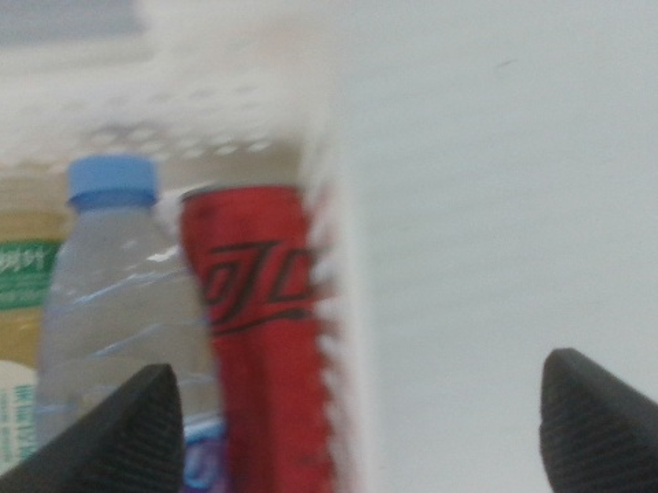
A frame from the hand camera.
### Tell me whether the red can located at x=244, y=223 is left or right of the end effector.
left

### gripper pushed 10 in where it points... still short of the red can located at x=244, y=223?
no

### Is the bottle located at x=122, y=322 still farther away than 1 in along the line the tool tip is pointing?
yes

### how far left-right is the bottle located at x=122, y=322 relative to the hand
left 3.0 in

